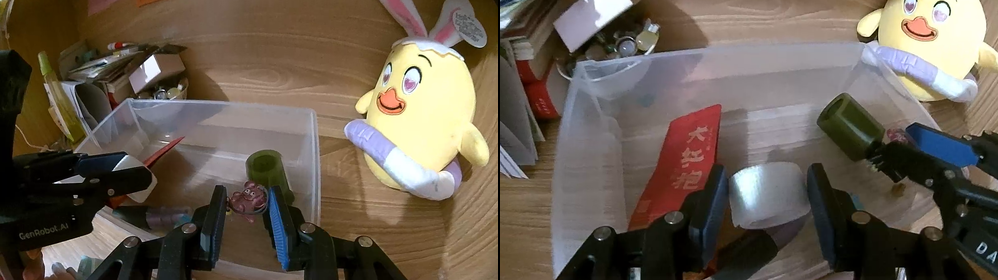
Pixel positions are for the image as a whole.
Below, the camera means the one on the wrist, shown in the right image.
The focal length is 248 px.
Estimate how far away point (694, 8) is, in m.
0.260
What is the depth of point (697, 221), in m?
0.079
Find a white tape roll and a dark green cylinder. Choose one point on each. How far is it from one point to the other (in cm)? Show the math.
White tape roll: at (767, 197), depth ≈ 10.7 cm
Dark green cylinder: at (848, 130), depth ≈ 20.4 cm
Offset in the image plane ≈ 7.2 cm
Depth offset = 20.4 − 10.7 = 9.7 cm
Total distance = √(offset in the image plane² + depth offset²) = √(7.2² + 9.7²) = 12.1 cm
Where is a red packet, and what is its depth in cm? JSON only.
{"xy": [685, 158], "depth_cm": 16.2}
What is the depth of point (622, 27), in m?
0.196
